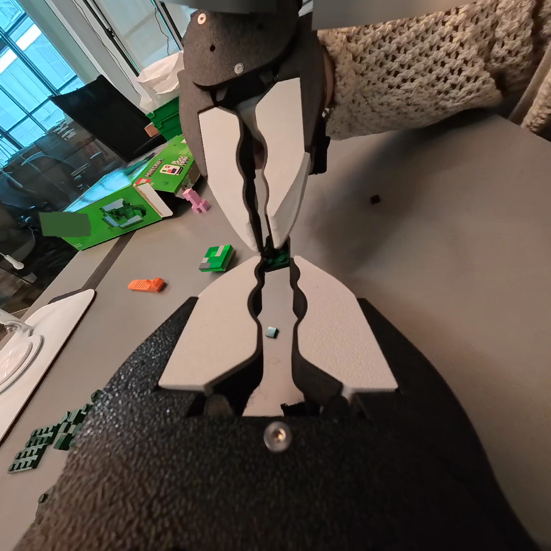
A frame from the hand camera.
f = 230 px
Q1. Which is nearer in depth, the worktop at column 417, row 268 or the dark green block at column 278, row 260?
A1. the dark green block

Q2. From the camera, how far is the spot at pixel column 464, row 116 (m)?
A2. 0.264 m

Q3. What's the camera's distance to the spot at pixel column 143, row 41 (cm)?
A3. 314.2 cm

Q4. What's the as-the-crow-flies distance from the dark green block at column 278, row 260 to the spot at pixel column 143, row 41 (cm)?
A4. 472.0 cm

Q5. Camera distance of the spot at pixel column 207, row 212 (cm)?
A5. 38.3 cm

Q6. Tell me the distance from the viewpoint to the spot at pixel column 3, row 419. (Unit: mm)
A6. 250 mm

